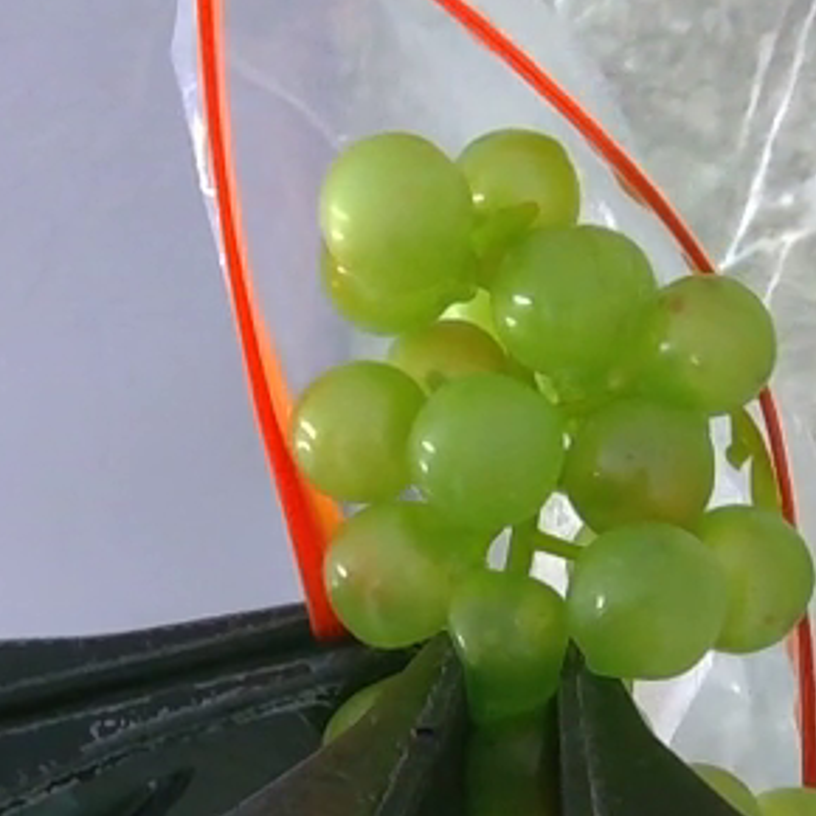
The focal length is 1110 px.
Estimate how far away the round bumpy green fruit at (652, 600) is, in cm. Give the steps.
True size ≈ 1.8 cm
Opposite edges: (566, 600), (727, 600)
Apparent size = 727 − 566 = 161 px
Distance from the camera = focal length × true size ÷ apparent size = 1110 × 1.8 ÷ 161 = 12.4 cm
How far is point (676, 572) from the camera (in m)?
0.122
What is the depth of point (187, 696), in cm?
13.9
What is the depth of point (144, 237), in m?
0.624
